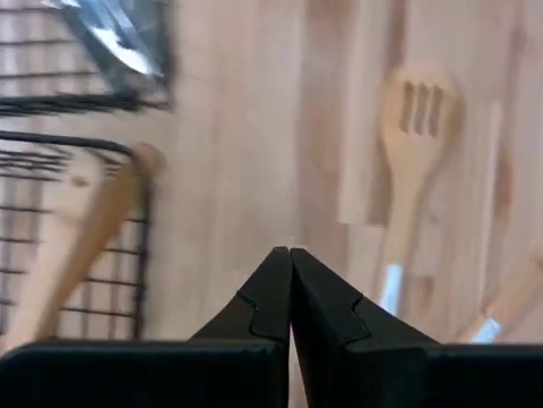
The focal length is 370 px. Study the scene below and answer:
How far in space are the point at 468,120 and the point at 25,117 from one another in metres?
0.381

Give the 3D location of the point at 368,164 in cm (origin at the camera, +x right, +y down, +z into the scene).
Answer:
(8.2, -3.3, 31.4)

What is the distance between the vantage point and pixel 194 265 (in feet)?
1.037

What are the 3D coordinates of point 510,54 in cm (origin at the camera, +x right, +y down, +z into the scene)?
(20.1, -12.5, 31.2)

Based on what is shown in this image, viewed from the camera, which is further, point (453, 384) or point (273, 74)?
point (273, 74)

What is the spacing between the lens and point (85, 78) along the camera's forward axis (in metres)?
0.310

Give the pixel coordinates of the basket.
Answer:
[82, 245]

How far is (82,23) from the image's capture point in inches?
11.93

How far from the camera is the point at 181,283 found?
317mm

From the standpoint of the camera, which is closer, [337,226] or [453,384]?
[453,384]

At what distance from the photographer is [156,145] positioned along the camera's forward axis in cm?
31.3

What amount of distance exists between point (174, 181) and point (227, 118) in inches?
2.79

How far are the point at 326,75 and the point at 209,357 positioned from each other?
30.7 centimetres

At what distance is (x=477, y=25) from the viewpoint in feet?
1.021

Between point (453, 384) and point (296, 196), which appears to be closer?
point (453, 384)

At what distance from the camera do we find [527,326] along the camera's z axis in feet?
1.046

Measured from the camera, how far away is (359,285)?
1.041 feet

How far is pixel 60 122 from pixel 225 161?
5.82 inches
